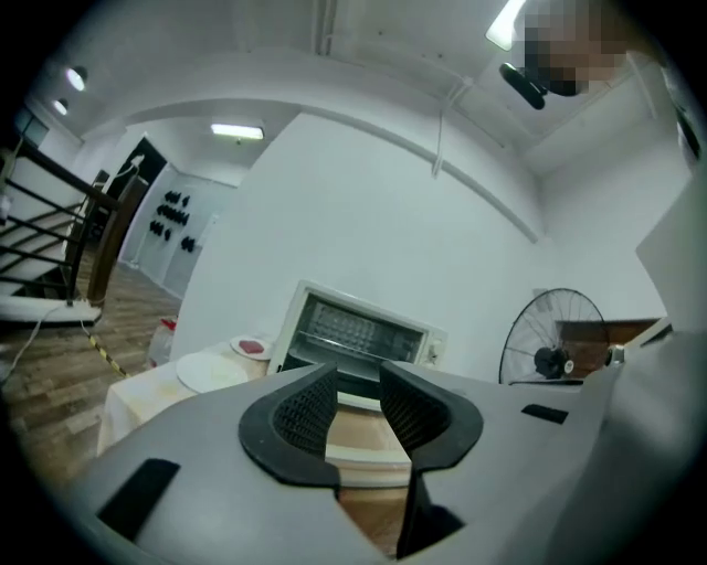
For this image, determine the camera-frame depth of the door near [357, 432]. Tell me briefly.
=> The depth of the door near [357, 432] is 27.1 centimetres.
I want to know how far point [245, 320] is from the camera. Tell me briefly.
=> The camera sees point [245, 320] at a depth of 63.7 centimetres.
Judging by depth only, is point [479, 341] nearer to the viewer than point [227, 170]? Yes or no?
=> Yes
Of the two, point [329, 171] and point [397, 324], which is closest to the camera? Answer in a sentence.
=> Of point [329, 171] and point [397, 324], the lower depth value goes to point [397, 324].
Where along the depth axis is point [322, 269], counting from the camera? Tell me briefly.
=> The image puts point [322, 269] at a depth of 73.1 centimetres.
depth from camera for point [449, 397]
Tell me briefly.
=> The distance between the lens and point [449, 397] is 5.2 centimetres.
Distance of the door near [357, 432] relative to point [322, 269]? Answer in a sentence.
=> Point [322, 269] and the door near [357, 432] sit about 60.3 centimetres from each other.
